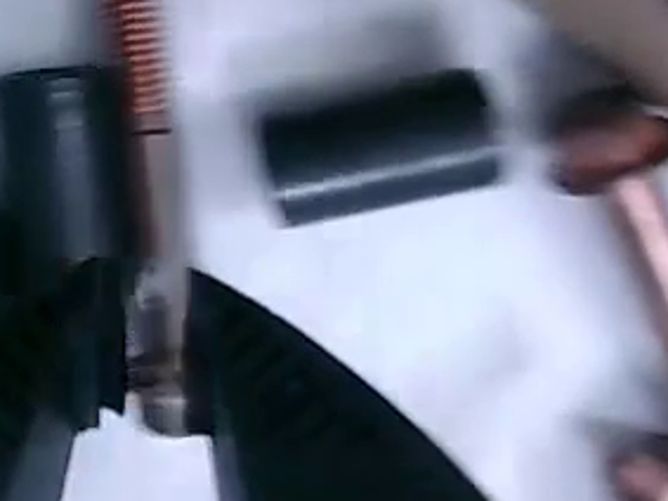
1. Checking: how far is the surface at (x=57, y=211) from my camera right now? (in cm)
Estimated at 14.4 cm.
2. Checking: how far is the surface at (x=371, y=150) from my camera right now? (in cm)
Estimated at 14.9 cm.
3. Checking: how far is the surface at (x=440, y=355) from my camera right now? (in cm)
Estimated at 17.5 cm.
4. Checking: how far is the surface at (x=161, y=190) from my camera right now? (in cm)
Estimated at 15.3 cm.
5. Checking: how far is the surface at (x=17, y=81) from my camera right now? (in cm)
Estimated at 14.0 cm.
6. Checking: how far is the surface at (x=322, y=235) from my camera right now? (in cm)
Estimated at 16.8 cm.
